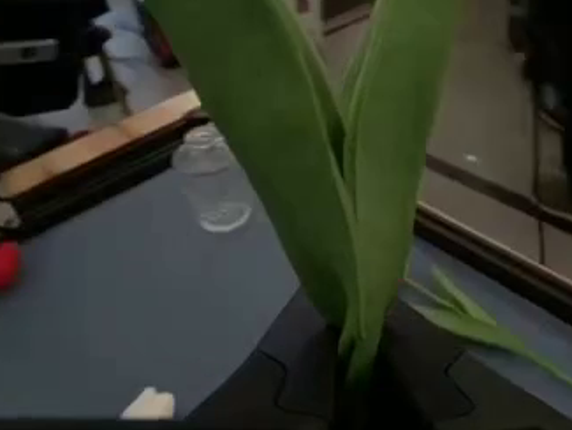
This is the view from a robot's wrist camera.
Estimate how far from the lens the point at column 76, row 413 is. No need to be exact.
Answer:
Approximately 42 centimeters
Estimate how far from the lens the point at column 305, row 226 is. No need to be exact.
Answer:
Approximately 9 centimeters
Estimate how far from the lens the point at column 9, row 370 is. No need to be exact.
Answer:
Approximately 47 centimeters
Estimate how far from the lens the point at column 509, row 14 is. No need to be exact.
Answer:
Approximately 308 centimeters
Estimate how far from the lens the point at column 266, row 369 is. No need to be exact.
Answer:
Approximately 7 centimeters
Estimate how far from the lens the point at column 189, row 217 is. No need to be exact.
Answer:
Approximately 60 centimeters
